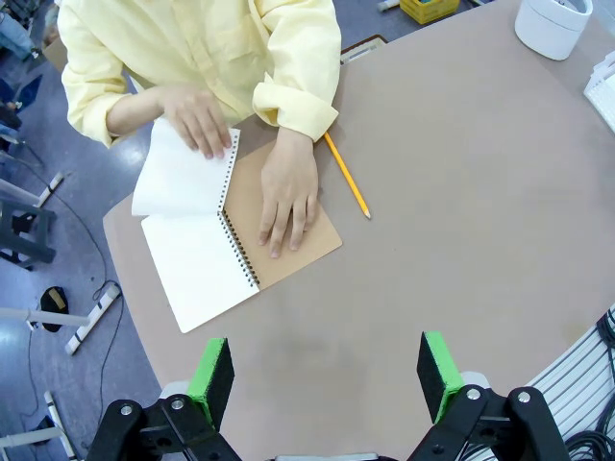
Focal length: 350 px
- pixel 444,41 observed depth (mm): 544
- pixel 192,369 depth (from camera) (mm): 492
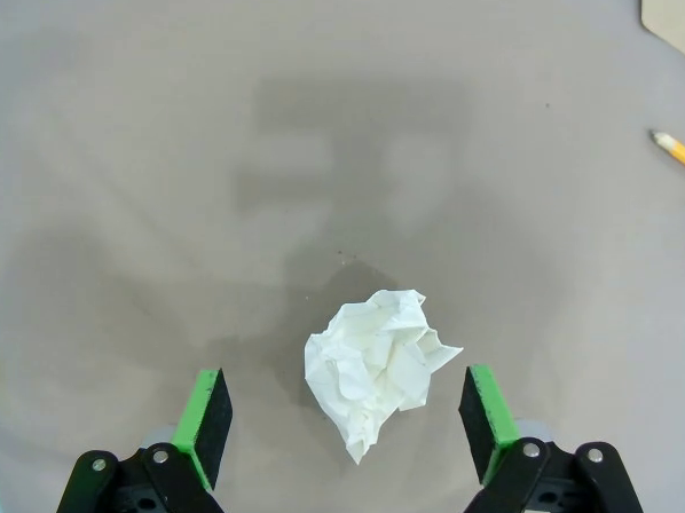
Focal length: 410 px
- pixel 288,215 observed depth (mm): 149
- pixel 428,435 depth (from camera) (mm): 168
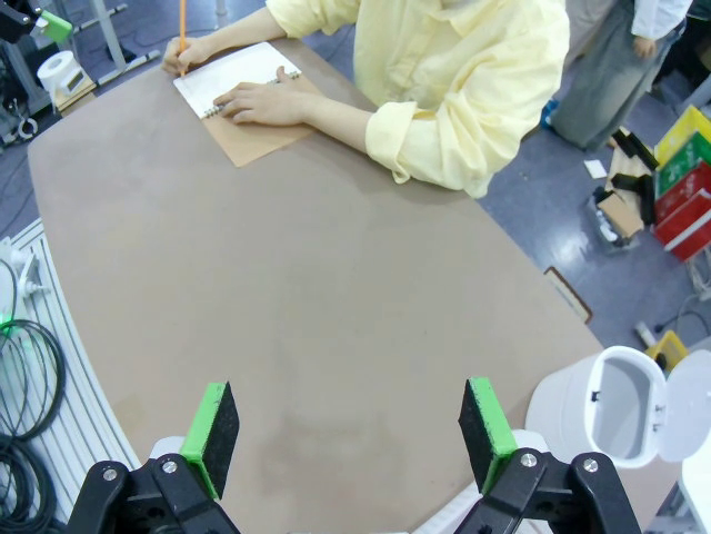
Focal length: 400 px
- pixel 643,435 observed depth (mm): 355
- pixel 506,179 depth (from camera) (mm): 1830
